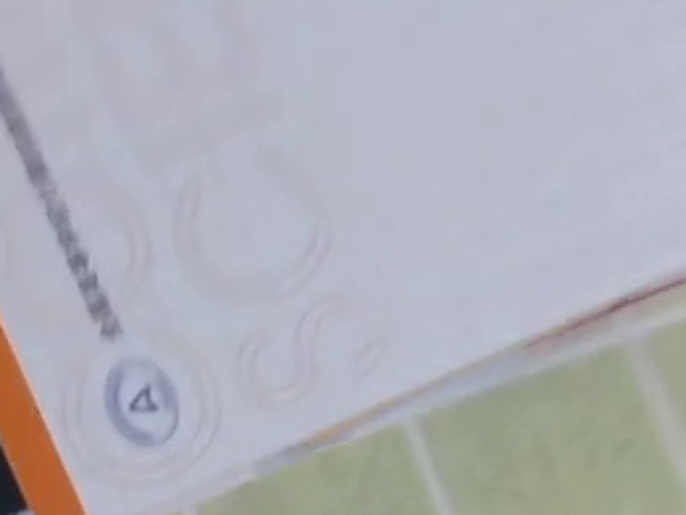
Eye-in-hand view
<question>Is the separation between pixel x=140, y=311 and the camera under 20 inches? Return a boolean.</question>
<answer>True</answer>
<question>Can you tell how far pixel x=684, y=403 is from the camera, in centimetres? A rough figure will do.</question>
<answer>33</answer>
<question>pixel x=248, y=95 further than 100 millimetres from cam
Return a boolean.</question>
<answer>True</answer>
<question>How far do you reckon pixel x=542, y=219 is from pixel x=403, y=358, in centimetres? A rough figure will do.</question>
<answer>3</answer>
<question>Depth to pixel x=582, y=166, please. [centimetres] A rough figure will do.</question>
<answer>27</answer>
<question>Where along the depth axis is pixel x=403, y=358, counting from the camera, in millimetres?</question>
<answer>261</answer>
